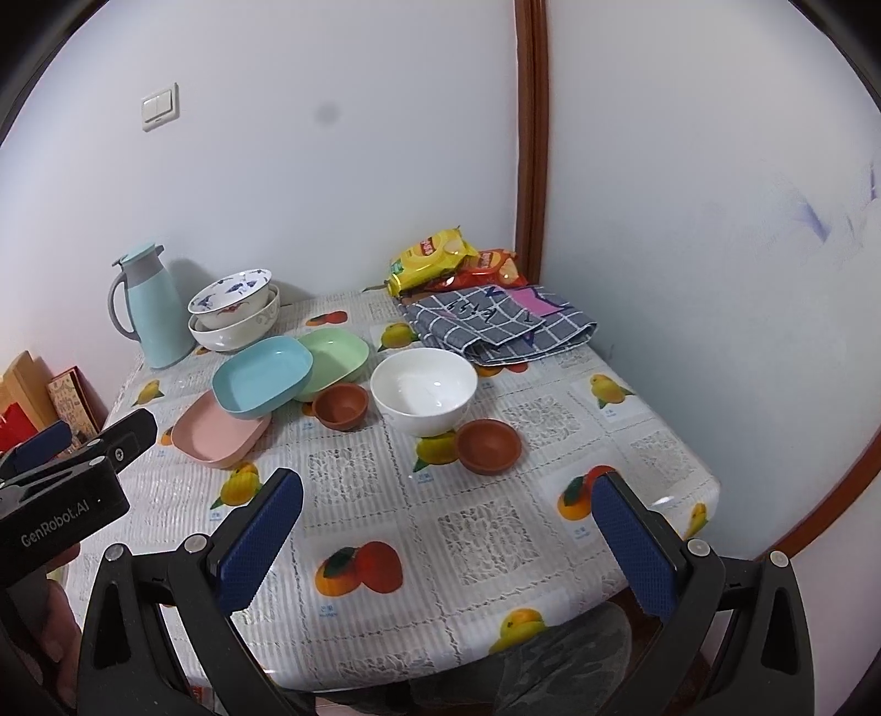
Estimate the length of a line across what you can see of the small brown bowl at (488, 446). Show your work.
Actual size ≈ 7.0 cm
Edge pixels: (455, 447), (521, 447)
Size in the image = 521 − 455 = 66 px
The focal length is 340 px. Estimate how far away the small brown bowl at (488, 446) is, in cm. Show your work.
Distance from the camera = focal length × actual size ÷ size in the image = 340 × 7.0 ÷ 66 = 36.1 cm
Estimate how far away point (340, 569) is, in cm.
26.6
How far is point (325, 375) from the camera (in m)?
0.479
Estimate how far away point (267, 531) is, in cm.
8.0
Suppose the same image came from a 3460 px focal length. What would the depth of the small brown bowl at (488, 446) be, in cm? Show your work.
Distance from the camera = focal length × actual size ÷ size in the image = 3460 × 7.0 ÷ 66 = 367.0 cm
